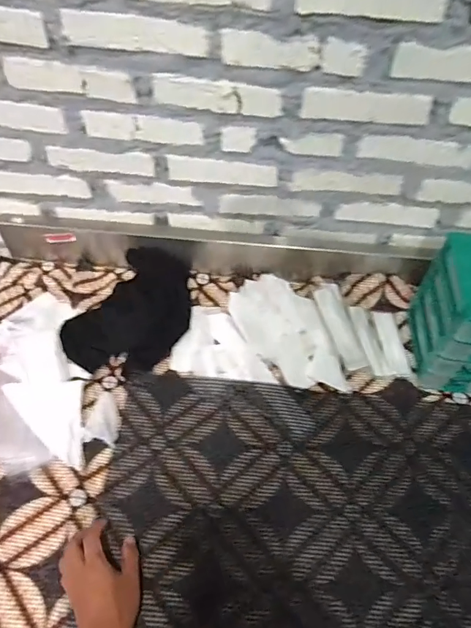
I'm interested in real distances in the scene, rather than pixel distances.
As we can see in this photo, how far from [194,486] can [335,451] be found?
243mm

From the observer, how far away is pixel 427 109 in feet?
2.325

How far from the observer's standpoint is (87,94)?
0.740m

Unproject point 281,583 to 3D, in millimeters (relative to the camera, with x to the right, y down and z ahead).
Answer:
(67, 391, 592)

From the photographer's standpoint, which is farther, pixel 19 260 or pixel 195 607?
pixel 19 260

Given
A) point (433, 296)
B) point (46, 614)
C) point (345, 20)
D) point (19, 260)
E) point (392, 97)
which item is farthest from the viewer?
point (19, 260)

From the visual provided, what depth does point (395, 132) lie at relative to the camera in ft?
2.442

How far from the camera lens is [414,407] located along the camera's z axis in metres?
0.781

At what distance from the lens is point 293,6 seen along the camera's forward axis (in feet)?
2.031

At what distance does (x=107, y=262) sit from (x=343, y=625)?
2.684ft

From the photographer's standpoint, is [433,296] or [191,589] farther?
[433,296]

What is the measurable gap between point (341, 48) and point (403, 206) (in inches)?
12.24

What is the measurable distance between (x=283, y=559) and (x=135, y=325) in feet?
1.669

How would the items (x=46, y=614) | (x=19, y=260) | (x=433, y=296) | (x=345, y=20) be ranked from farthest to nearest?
(x=19, y=260)
(x=433, y=296)
(x=345, y=20)
(x=46, y=614)

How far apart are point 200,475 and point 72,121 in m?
0.621

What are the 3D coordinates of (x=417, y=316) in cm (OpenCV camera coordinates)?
(36.0, 1.2, 86.5)

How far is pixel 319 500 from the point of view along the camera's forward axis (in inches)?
26.09

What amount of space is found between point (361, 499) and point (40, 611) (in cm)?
49.0

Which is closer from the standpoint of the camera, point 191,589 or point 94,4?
point 191,589

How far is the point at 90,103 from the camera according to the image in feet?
2.473

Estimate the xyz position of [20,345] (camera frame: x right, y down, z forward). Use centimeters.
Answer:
(-39.3, 6.6, 81.3)

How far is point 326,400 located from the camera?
0.782m

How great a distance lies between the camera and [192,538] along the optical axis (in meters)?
0.630
